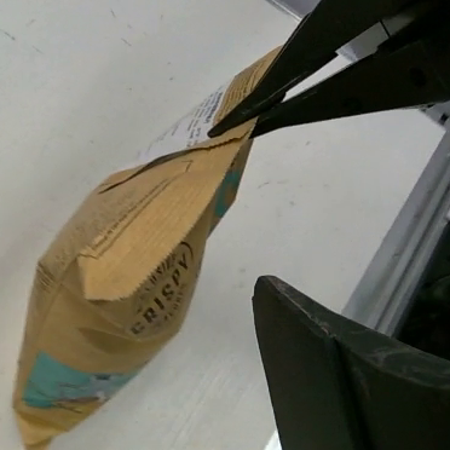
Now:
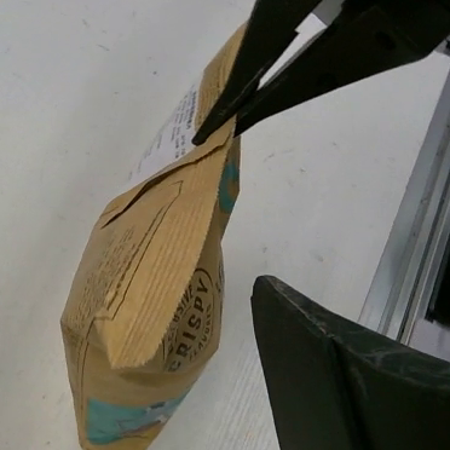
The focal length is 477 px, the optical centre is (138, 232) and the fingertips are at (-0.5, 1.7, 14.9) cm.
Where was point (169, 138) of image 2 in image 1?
[186, 128]
